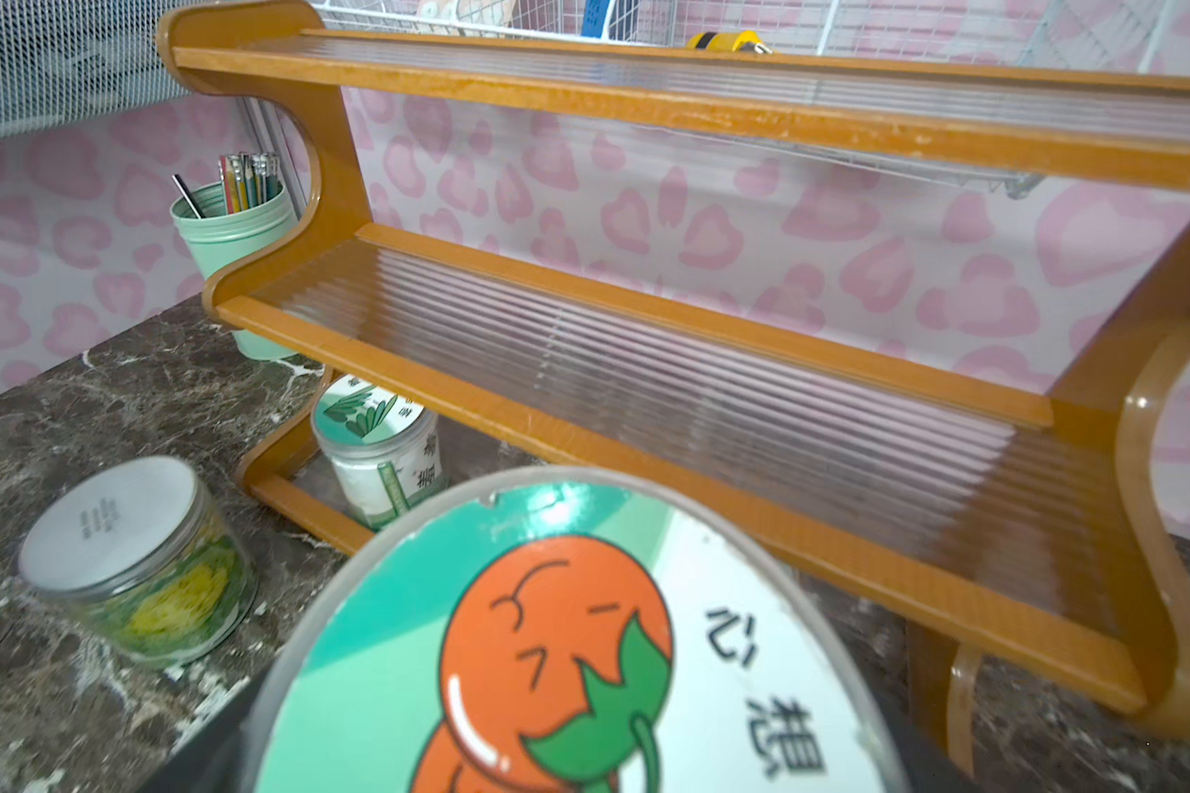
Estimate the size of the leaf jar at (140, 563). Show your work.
Physical size ~ 12.6 cm
Opposite edges: (76, 487), (212, 648)
Size in the image = sqrt((212 - 76)**2 + (648 - 487)**2) = 211 px
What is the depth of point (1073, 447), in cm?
21.9
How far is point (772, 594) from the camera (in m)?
0.07
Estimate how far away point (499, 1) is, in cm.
34.0
